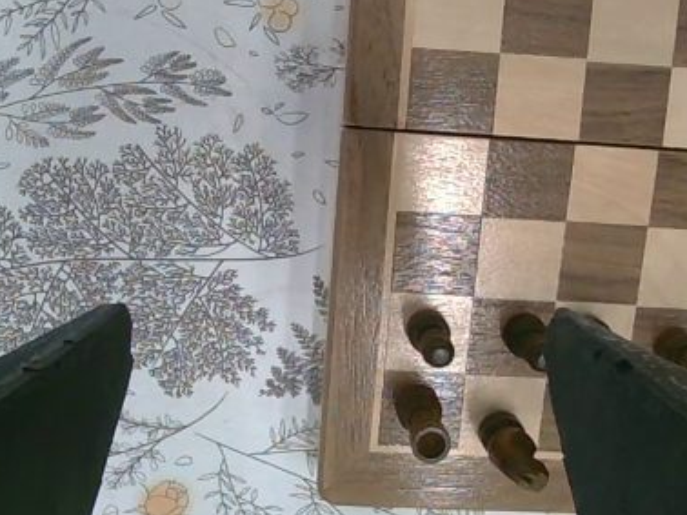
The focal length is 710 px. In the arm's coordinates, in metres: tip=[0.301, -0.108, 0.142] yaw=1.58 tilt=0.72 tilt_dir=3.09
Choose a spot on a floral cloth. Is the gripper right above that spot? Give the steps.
Floral cloth: at (51, 6)
Going straight down, the gripper lands at: (321, 232)
Error right in the picture ≈ -0.100 m
Error up in the picture ≈ 0.085 m
Picture right, in the arm's axes = (cos(yaw), sin(yaw)) = (cos(1.58), sin(1.58)) = (-0.009, 1.000)
Picture up, in the arm's axes = (-sin(yaw), cos(yaw)) = (-1.000, -0.009)
Move = error right × picture right + error up × picture up = -0.100 × (-0.009, 1.000) + 0.085 × (-1.000, -0.009) = (-0.084, -0.101) m
New position = tip + move = (0.301, -0.108) + (-0.084, -0.101) = (0.217, -0.209) m
Length of the move = √((-0.084)² + (-0.101)²) = 0.131 m
Lined up (within 0.02 m)? 0.131 ≥ 0.02, so no
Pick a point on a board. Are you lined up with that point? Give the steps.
Board: at (649, 142)
Going straight down, the gripper lands at: (321, 232)
Error right in the picture ≈ 0.116 m
Error up in the picture ≈ 0.037 m
Picture right, in the arm's axes = (cos(yaw), sin(yaw)) = (cos(1.58), sin(1.58)) = (-0.009, 1.000)
Picture up, in the arm's axes = (-sin(yaw), cos(yaw)) = (-1.000, -0.009)
Move = error right × picture right + error up × picture up = 0.116 × (-0.009, 1.000) + 0.037 × (-1.000, -0.009) = (-0.038, 0.116) m
New position = tip + move = (0.301, -0.108) + (-0.038, 0.116) = (0.263, 0.008) m
Length of the move = √((-0.038)² + 0.116²) = 0.122 m
Lined up (within 0.02 m)? 0.122 ≥ 0.02, so no
